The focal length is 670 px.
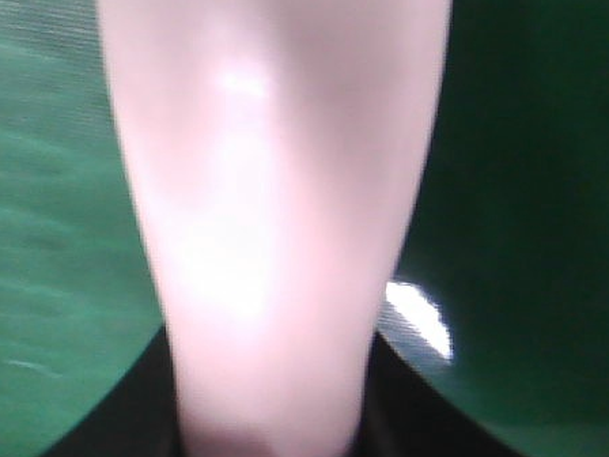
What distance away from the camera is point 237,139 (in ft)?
0.246

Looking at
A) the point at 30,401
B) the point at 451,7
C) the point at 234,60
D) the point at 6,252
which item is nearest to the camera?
the point at 234,60

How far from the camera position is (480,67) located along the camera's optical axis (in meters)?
0.146

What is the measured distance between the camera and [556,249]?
17.0 cm

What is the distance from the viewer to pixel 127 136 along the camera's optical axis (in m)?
0.081

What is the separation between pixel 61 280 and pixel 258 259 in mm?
107

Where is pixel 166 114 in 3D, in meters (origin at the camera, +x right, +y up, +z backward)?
(-0.016, 0.013, -0.076)

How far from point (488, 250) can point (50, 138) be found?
108 millimetres

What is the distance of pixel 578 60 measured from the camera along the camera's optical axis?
14.6 cm

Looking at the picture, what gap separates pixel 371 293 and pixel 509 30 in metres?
0.081

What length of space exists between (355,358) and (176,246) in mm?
28

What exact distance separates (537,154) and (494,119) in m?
0.014

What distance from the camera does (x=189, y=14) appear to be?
0.071 meters

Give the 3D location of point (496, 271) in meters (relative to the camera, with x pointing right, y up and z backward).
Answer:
(0.048, -0.010, -0.173)

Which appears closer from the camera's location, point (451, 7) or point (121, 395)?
point (121, 395)

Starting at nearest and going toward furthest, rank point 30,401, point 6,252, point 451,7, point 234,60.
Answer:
1. point 234,60
2. point 451,7
3. point 6,252
4. point 30,401

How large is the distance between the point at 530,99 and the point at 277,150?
9.3cm

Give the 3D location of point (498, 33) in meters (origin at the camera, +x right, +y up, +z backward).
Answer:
(0.041, 0.041, -0.142)

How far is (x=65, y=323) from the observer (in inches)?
6.98

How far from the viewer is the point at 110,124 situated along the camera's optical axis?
0.149m

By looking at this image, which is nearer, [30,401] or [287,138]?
[287,138]

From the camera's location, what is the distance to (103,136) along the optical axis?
0.495 feet

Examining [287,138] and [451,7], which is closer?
[287,138]
